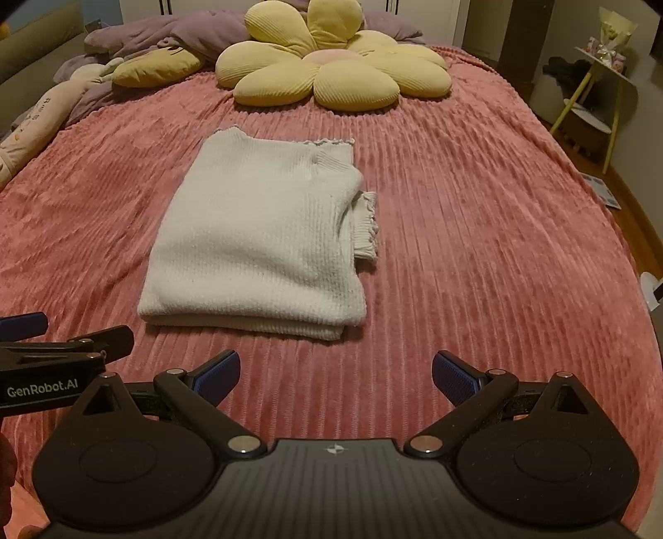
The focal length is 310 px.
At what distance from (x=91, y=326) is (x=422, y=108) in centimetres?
60.0

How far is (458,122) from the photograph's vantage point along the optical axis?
0.45 meters

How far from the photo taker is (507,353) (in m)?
0.23

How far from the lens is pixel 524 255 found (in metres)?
0.29

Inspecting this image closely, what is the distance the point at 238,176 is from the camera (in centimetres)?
33.2

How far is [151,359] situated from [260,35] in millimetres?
709

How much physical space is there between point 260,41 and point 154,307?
673 millimetres

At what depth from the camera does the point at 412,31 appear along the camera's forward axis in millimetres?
892

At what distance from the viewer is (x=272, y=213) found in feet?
0.90

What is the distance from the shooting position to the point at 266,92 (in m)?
0.47

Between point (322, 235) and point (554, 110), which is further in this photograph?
point (554, 110)

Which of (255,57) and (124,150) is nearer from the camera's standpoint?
(124,150)

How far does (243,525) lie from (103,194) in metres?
0.55

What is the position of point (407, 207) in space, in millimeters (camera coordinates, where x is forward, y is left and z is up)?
(341, -83, 84)

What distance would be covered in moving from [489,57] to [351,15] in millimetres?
3443

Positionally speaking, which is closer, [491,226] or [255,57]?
[491,226]

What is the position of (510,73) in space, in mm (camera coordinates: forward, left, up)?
(2407, -1908, 2258)

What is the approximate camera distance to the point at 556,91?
140.7 cm

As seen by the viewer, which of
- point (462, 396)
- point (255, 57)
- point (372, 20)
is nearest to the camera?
point (462, 396)

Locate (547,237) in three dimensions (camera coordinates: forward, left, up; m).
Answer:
(0.317, -0.264, 0.053)

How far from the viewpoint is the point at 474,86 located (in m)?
0.59

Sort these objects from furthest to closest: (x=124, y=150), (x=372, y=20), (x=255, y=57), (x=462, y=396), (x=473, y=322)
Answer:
(x=372, y=20) → (x=255, y=57) → (x=124, y=150) → (x=473, y=322) → (x=462, y=396)

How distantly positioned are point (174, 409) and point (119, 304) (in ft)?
0.89
